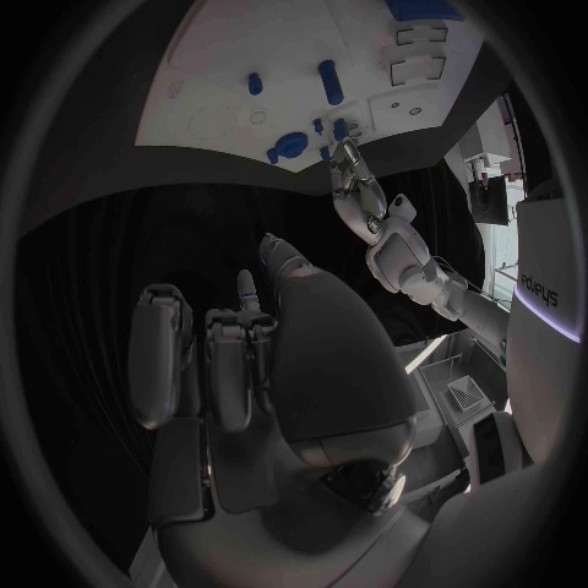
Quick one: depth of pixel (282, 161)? The depth of pixel (282, 161) is 333 millimeters.
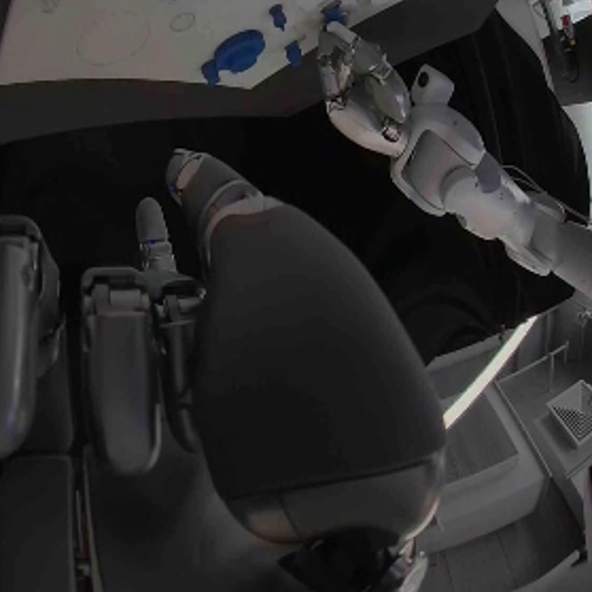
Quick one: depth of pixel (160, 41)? The depth of pixel (160, 41) is 188 millimeters.
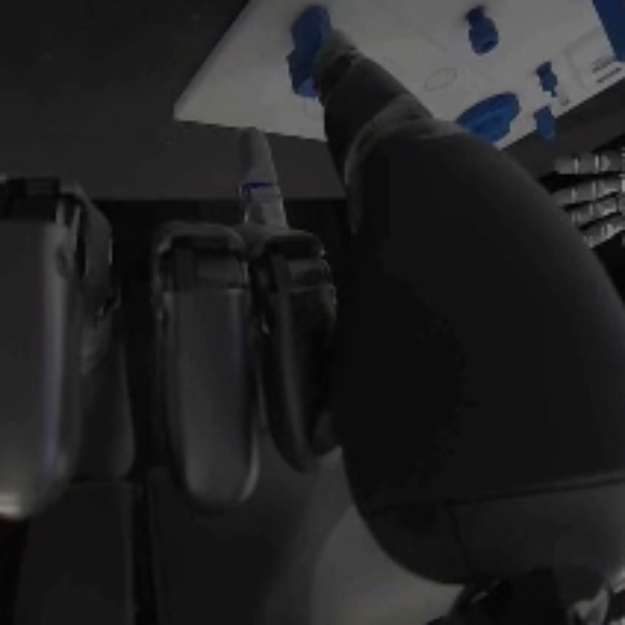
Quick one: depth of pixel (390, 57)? The depth of pixel (390, 57) is 185 millimeters.
